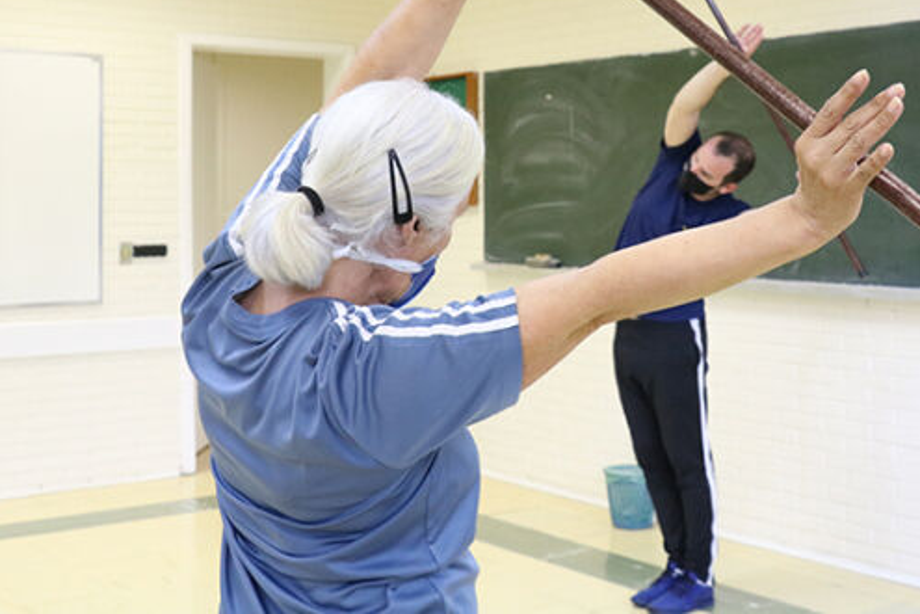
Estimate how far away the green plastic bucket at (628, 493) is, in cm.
580.1
